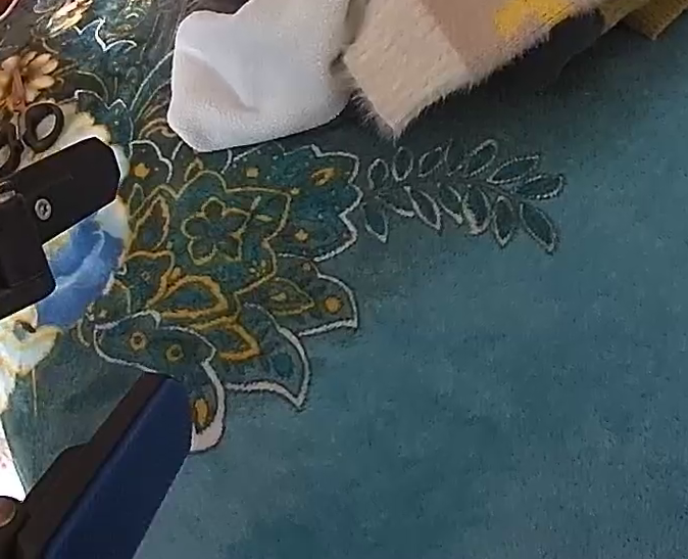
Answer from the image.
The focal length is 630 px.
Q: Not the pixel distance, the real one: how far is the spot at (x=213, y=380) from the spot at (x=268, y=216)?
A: Close to 0.088 m.
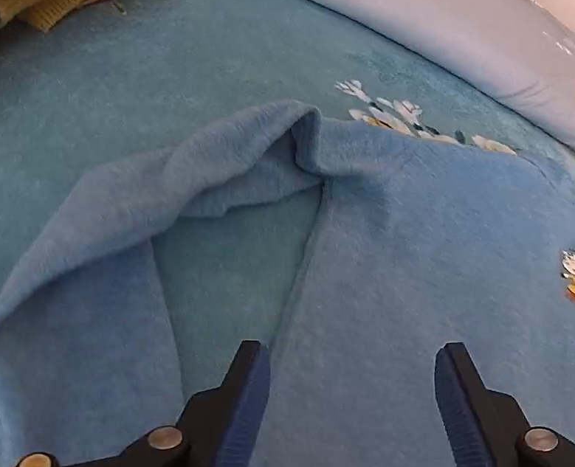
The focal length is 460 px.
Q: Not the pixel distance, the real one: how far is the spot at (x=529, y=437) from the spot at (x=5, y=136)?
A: Close to 0.267 m.
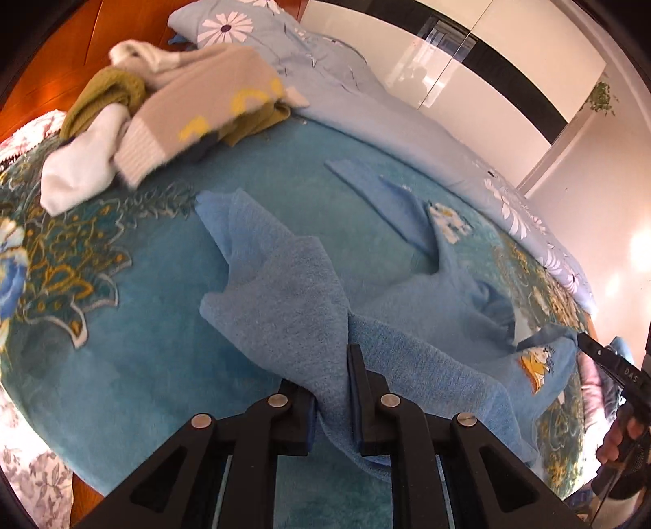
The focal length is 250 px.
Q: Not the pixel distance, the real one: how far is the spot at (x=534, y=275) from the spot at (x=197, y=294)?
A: Close to 0.767 m.
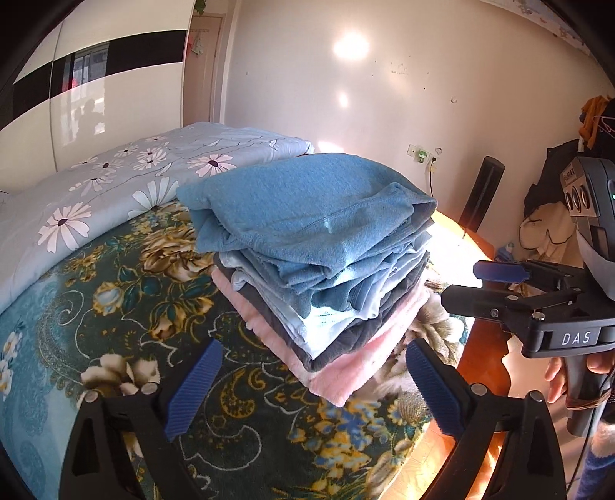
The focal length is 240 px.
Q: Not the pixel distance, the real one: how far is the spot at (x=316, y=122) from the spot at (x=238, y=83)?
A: Close to 1.458 m.
